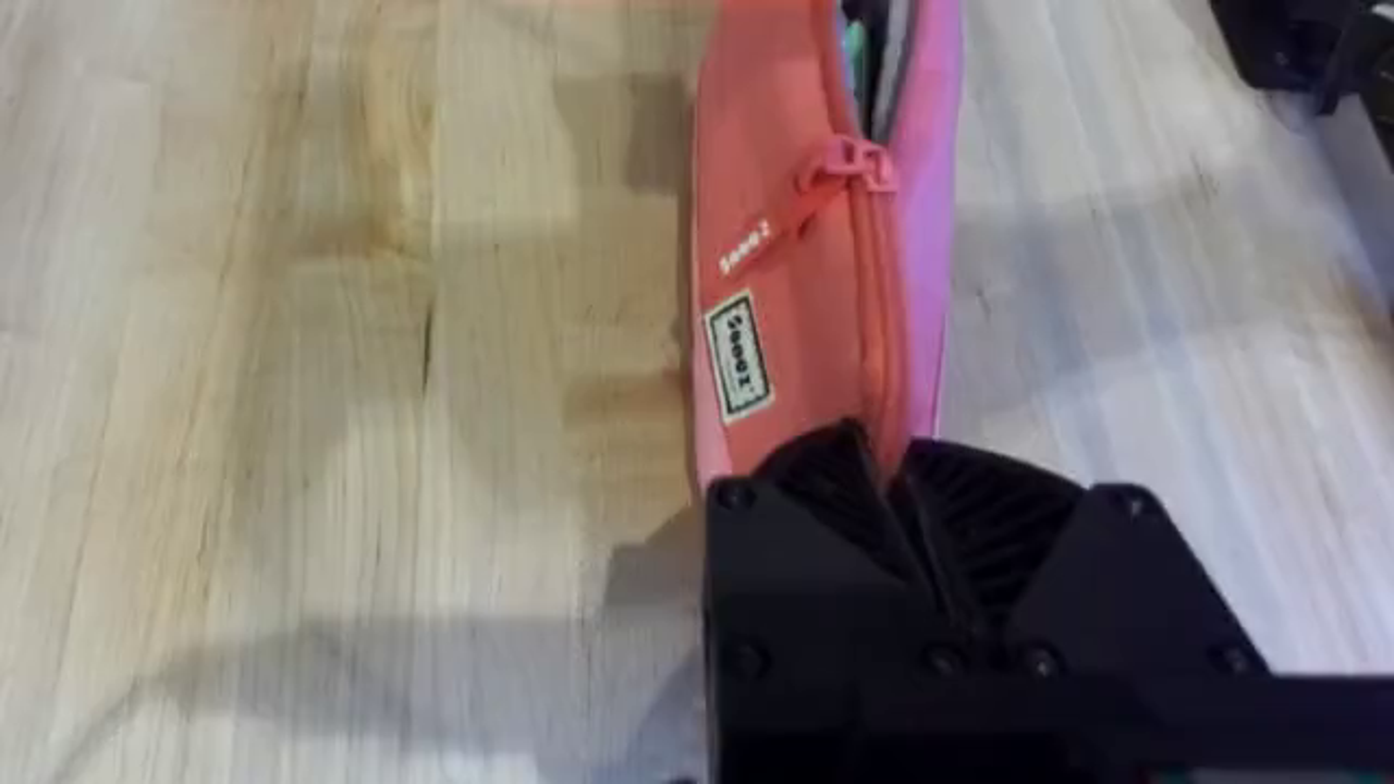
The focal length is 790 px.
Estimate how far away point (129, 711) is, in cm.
21.4
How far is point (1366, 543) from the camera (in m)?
0.307
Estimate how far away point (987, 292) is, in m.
0.319
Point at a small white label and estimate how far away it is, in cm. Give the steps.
Pixel: (741, 356)
Edge pixels: (726, 300), (749, 413)
Apparent span = sqrt((749 - 726)**2 + (413 - 300)**2) = 115 px
Actual span ~ 3.3 cm
Depth = focal length * actual span / apparent span = 790 * 3.3 / 115 = 22.7 cm
